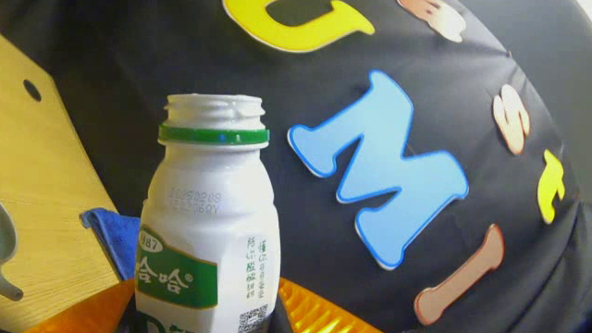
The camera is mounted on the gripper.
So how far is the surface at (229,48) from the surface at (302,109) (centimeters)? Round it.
Close to 21 centimeters.
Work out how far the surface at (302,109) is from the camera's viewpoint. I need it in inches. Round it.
The surface at (302,109) sits about 22 inches away.
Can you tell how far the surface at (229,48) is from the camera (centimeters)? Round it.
It's about 56 centimeters away.
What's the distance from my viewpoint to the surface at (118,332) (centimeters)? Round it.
It's roughly 8 centimeters from the lens.
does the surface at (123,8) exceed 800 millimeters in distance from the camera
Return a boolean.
false
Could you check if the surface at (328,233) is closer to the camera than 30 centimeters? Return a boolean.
false
